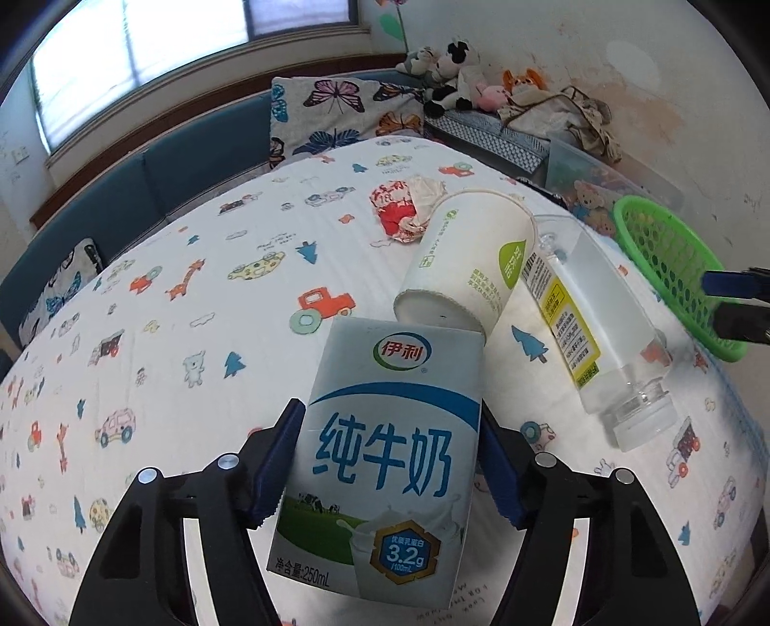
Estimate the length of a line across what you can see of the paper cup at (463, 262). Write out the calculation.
Physical span ~ 5.4 cm
Endpoints: (420, 243), (514, 285)
Apparent span = sqrt((514 - 420)**2 + (285 - 243)**2) = 103 px
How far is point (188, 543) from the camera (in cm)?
10.3
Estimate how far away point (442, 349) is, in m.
0.110
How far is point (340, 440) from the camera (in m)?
0.091
